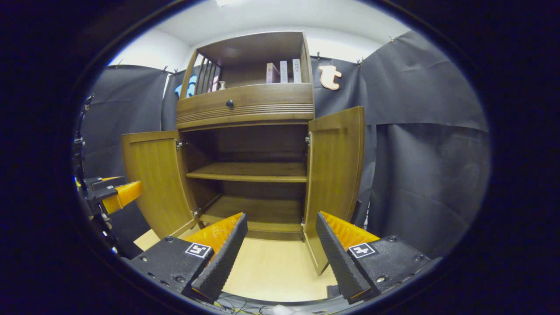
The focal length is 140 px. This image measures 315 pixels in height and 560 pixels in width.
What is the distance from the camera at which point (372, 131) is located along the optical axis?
0.647m

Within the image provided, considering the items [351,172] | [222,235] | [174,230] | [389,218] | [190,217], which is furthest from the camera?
[389,218]

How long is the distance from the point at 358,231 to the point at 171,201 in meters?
0.446

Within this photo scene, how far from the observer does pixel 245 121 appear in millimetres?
320

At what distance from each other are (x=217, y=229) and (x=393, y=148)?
2.249 ft

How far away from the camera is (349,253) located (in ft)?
0.200

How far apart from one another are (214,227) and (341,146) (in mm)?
169

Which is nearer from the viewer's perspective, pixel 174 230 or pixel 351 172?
pixel 351 172

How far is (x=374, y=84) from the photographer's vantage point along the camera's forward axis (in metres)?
0.522

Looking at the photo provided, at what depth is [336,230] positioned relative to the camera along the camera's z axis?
3.95 inches

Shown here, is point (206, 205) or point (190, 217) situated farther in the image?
point (206, 205)

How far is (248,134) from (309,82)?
1.228ft

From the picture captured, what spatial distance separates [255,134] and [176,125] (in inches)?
13.24

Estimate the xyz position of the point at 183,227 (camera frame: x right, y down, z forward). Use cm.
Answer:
(-31.6, 24.5, 32.2)

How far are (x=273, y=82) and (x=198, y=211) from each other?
610 millimetres

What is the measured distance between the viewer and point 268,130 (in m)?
0.580

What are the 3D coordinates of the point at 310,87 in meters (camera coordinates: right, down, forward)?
(0.072, -0.203, 0.295)

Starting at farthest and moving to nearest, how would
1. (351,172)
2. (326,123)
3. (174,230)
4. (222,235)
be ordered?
1. (174,230)
2. (326,123)
3. (351,172)
4. (222,235)

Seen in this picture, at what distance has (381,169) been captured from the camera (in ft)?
1.953

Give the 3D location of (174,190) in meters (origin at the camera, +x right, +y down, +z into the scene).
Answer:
(-0.318, 0.101, 0.319)

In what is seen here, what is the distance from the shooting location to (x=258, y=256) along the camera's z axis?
33.4cm

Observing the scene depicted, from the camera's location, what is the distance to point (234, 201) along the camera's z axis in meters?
0.579

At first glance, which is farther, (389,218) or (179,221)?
(389,218)
